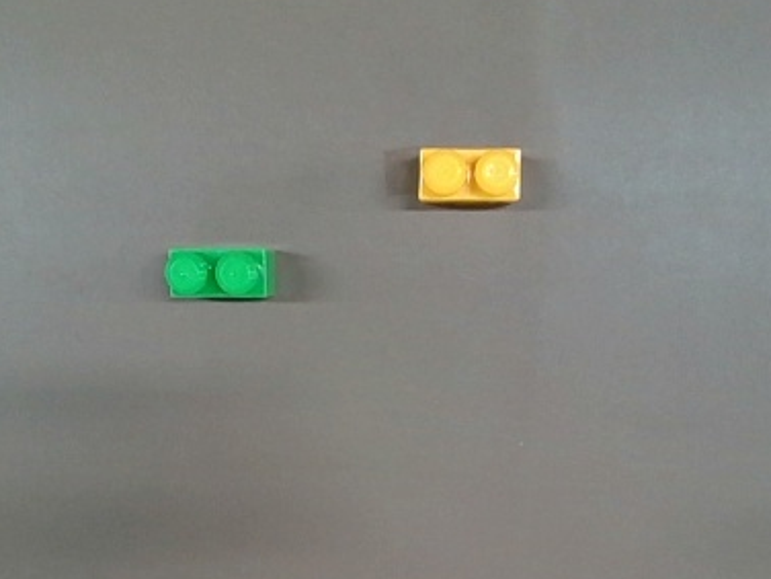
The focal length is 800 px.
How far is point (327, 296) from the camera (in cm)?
54.3
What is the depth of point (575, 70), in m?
0.511
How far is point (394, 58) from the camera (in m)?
0.515
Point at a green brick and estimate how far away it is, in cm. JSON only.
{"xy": [201, 272], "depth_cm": 49.1}
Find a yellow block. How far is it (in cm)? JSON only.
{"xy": [456, 175], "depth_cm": 48.5}
